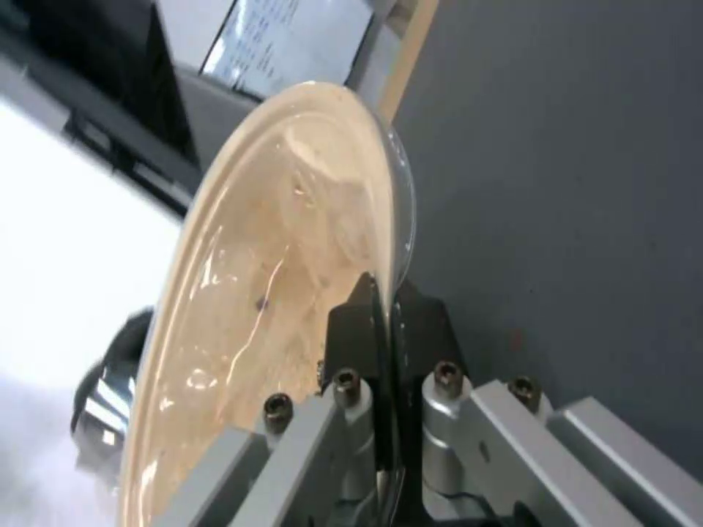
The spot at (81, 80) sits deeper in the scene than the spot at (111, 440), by 19.7 cm.
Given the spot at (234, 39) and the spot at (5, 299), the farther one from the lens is the spot at (234, 39).
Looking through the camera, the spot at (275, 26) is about 282.8 cm away.
